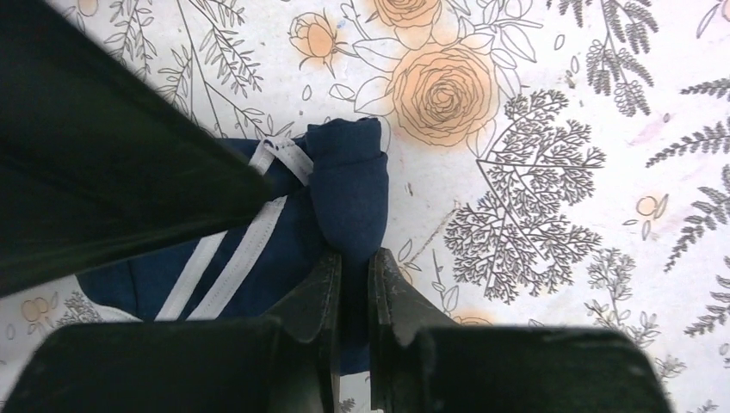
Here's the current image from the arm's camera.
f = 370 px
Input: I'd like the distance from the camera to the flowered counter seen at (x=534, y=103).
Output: 141 millimeters
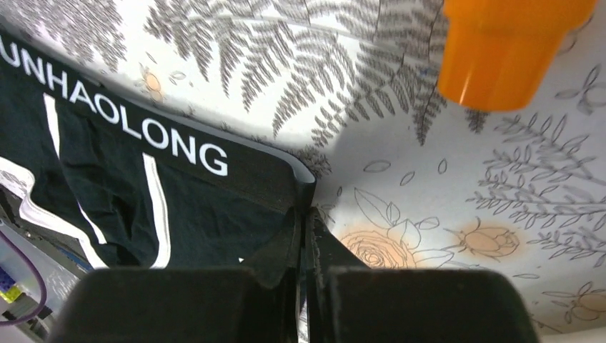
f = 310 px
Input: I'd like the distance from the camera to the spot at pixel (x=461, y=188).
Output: 121 millimeters
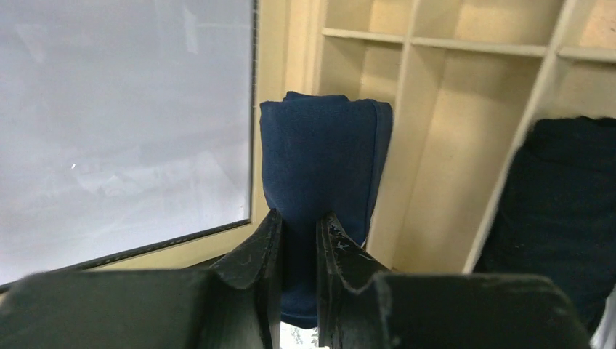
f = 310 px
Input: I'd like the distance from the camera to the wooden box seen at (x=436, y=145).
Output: 190 millimeters
